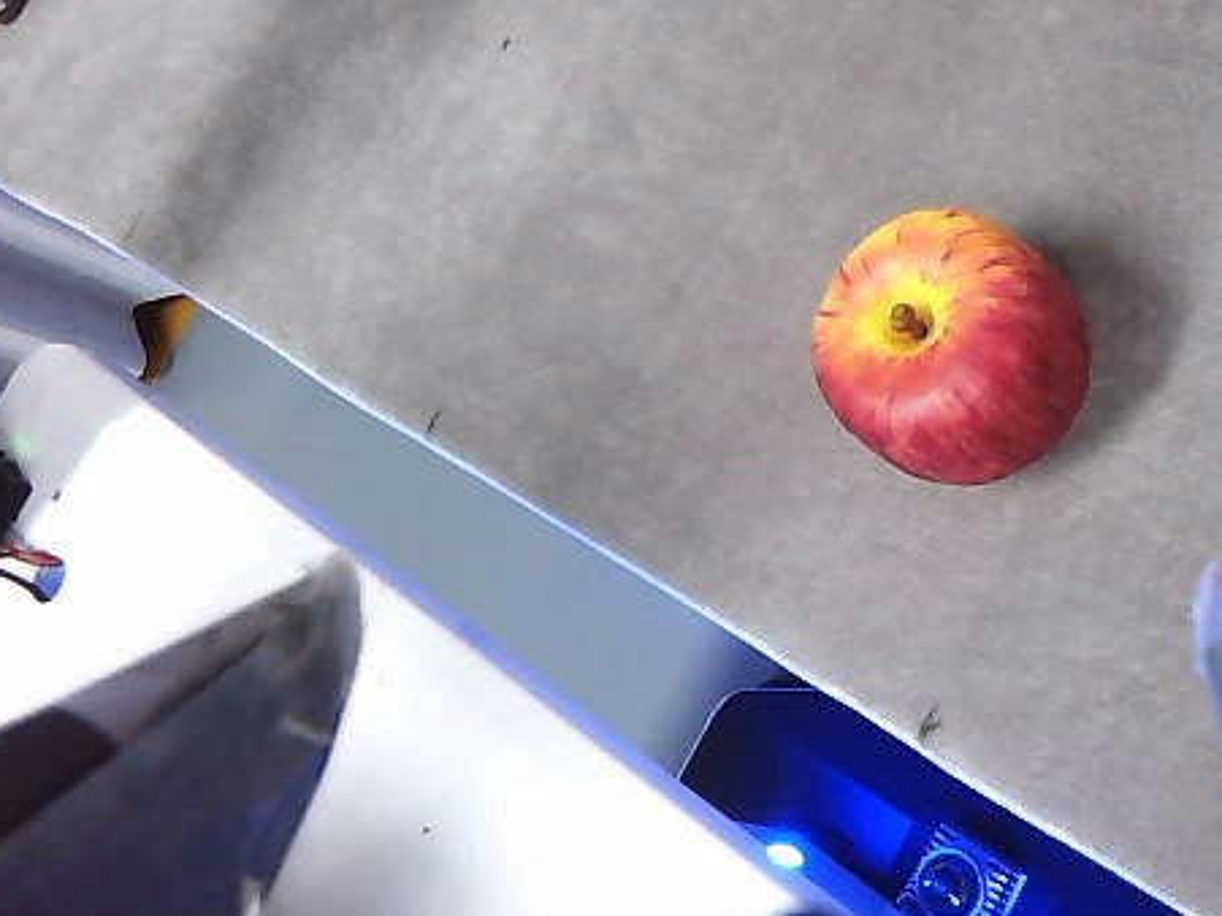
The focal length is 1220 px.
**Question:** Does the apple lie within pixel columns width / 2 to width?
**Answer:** Yes

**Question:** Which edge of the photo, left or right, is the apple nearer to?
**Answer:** Right

